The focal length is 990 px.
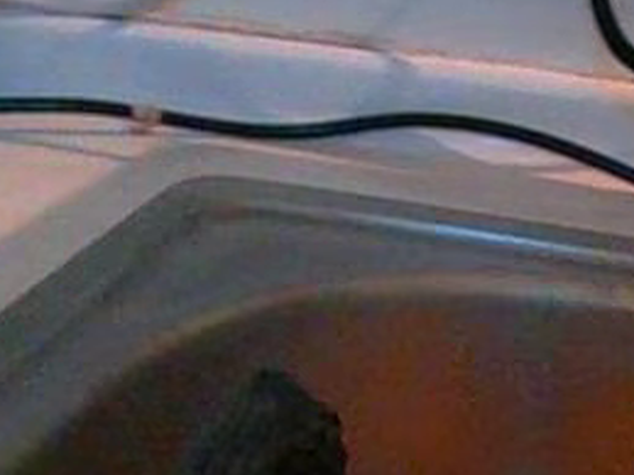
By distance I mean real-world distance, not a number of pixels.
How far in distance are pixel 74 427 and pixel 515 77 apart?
0.23 m

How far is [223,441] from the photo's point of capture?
0.08m

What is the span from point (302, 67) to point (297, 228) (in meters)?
0.10

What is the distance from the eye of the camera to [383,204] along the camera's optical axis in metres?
0.34

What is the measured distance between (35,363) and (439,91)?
8.33 inches

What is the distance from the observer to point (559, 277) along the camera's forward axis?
1.015ft

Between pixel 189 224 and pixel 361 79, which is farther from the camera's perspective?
pixel 361 79

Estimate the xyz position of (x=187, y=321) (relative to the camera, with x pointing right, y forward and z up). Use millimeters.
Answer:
(-35, 273, -24)

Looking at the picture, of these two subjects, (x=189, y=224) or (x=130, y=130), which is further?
(x=130, y=130)

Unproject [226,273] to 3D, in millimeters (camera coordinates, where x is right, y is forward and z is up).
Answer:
(-26, 295, -11)

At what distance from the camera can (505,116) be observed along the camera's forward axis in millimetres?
387

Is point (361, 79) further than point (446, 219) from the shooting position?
Yes

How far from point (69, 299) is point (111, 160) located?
10.5cm

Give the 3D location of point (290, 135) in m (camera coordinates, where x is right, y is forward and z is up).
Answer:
(-0.010, 0.397, 0.039)

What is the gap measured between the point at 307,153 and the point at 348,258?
0.08m

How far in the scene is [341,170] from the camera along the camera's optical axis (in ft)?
1.20

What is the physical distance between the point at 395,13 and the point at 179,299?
16.9cm

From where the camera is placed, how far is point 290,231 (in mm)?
320

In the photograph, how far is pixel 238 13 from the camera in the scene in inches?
16.14

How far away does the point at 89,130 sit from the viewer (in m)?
0.39

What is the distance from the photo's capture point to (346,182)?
35.3 centimetres
